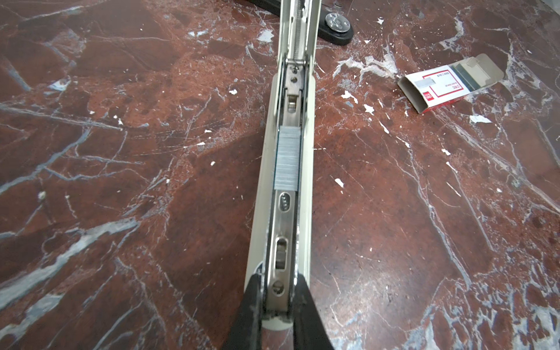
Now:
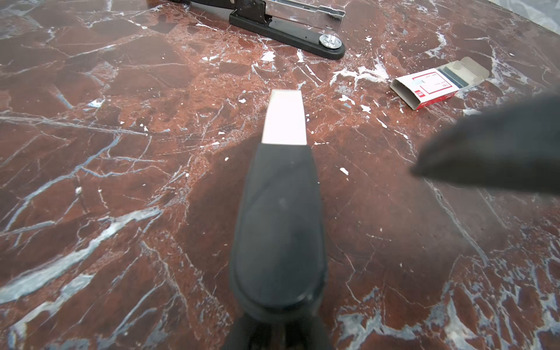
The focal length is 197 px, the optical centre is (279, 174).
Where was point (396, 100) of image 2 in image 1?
[402, 100]
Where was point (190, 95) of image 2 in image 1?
[173, 81]
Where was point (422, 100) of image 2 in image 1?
[429, 104]
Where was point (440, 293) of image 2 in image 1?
[421, 317]
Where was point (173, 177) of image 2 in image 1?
[152, 183]
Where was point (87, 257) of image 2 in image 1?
[54, 275]
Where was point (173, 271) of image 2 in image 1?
[150, 291]
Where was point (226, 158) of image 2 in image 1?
[212, 163]
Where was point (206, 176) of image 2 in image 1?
[189, 183]
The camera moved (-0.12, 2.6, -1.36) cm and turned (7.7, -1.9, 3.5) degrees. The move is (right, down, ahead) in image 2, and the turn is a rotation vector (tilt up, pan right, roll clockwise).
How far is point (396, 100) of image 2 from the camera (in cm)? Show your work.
In image 1: (402, 100)
Lens distortion: small
Without the rotation = (402, 100) rotated by (-7.7, 1.9, -3.5) degrees = (402, 120)
Parallax in y = 120 - 100 = 20 px
Pixels from centre = 120 - 174 = -54 px
Depth = (focal length * move down - pixels from centre * move ahead) / parallax = (197 * 2.6 - (-54) * (-1.36)) / 20 = (512.2 - 73.44) / 20 = 438.76 / 20 = 21.9 cm
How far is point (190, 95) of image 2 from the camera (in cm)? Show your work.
In image 1: (173, 81)
Lens distortion: small
Without the rotation = (173, 81) rotated by (-7.7, 1.9, -3.5) degrees = (182, 119)
Parallax in y = 119 - 95 = 24 px
Pixels from centre = 119 - 174 = -55 px
Depth = (focal length * move down - pixels from centre * move ahead) / parallax = (197 * 2.6 - (-55) * (-1.36)) / 24 = (512.2 - 74.8) / 24 = 437.4 / 24 = 18.2 cm
